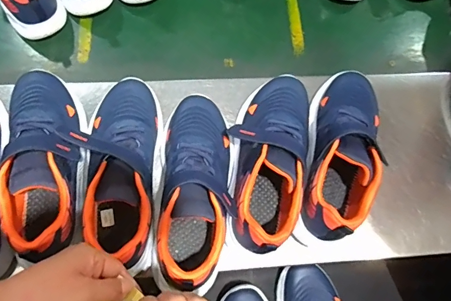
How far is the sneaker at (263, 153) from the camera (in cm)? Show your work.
Opposite edges: (270, 79), (265, 253)
Actual size parallel to the image plane ≈ 22.2 cm
Size in the image = √((270 − 265)² + (253 − 79)²) = 174 px
Focal length ≈ 390 px
Depth = focal length × actual size ÷ size in the image = 390 × 22.2 ÷ 174 = 49.8 cm
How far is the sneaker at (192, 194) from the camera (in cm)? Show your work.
Opposite edges: (206, 97), (186, 291)
Actual size parallel to the image plane ≈ 23.7 cm
Size in the image = √((206 − 186)² + (291 − 97)²) = 195 px
Depth = focal length × actual size ÷ size in the image = 390 × 23.7 ÷ 195 = 47.4 cm
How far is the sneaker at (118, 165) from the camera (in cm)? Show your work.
Opposite edges: (137, 77), (124, 266)
Actual size parallel to the image plane ≈ 22.7 cm
Size in the image = √((137 − 124)² + (266 − 77)²) = 189 px
Depth = focal length × actual size ÷ size in the image = 390 × 22.7 ÷ 189 = 46.8 cm
